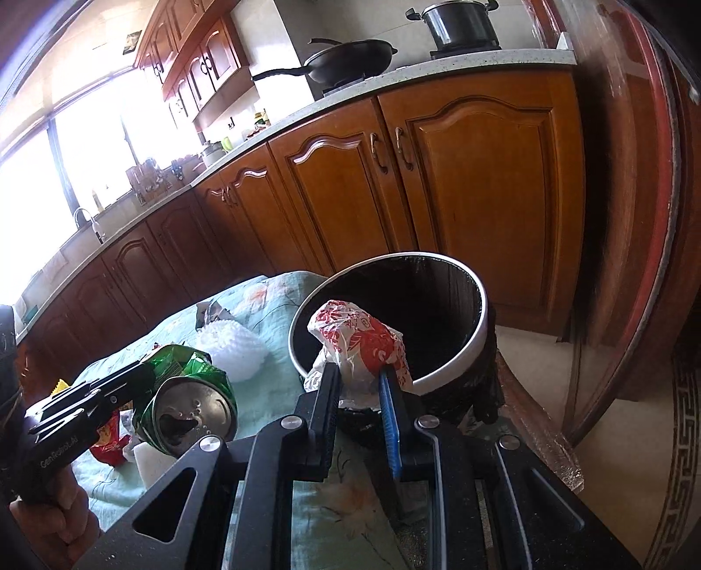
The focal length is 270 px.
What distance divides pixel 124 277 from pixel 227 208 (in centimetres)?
75.1

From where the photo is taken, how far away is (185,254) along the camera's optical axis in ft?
4.592

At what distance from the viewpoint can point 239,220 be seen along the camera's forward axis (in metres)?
1.232

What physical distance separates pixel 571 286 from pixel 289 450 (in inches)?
28.86

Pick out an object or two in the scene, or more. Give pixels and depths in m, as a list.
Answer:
- crumpled red-and-white plastic bag (364, 338): 0.121 m
- bin (480, 333): 0.195 m

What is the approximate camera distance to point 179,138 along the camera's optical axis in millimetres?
1575

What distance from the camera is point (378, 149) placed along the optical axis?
0.602m

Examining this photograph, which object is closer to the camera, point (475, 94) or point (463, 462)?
point (463, 462)

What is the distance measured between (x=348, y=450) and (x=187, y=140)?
8.173 ft

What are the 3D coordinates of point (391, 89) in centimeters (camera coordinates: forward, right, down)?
(47.1, 8.1, -47.7)

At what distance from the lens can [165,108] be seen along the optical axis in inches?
53.18

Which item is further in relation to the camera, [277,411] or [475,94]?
[475,94]

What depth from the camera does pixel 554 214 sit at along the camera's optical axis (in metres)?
0.455

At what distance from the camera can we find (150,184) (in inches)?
53.04

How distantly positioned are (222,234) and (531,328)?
1617mm

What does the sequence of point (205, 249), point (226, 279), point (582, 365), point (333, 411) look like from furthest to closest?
1. point (226, 279)
2. point (205, 249)
3. point (582, 365)
4. point (333, 411)

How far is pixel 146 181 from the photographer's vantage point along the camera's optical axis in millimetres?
1321

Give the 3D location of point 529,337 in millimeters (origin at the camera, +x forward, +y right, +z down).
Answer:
(709, 538, 116)
